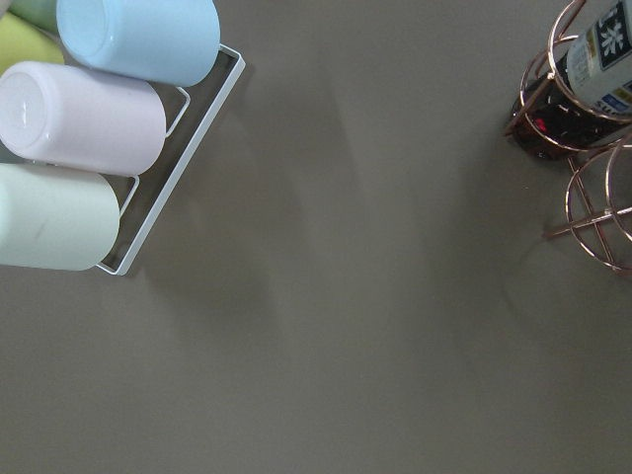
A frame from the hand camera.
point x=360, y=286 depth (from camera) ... 38.4 centimetres
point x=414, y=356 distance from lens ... 37.1 centimetres
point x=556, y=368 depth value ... 35.4 centimetres
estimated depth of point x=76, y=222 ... 30.0 centimetres
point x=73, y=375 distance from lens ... 41.0 centimetres
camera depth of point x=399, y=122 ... 39.9 centimetres
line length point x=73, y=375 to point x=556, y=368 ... 40.7 centimetres
